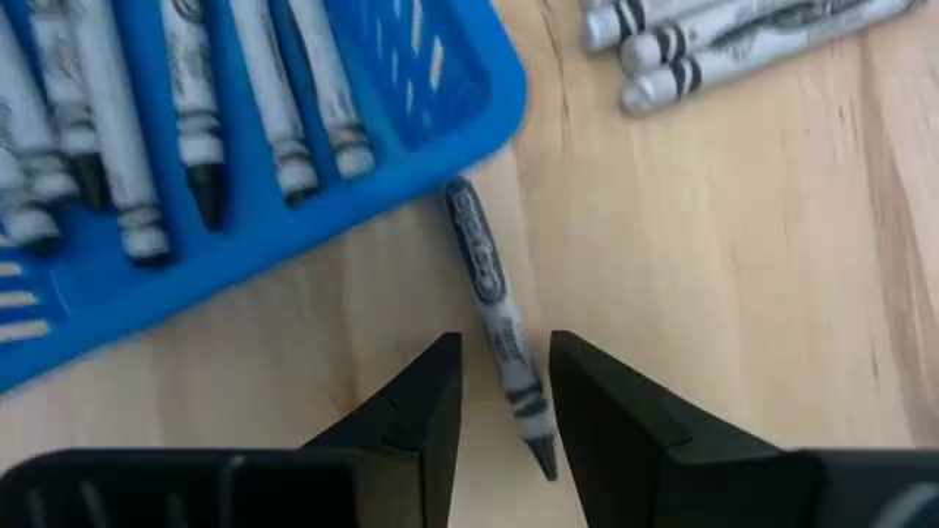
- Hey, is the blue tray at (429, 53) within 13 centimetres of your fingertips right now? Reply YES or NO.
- YES
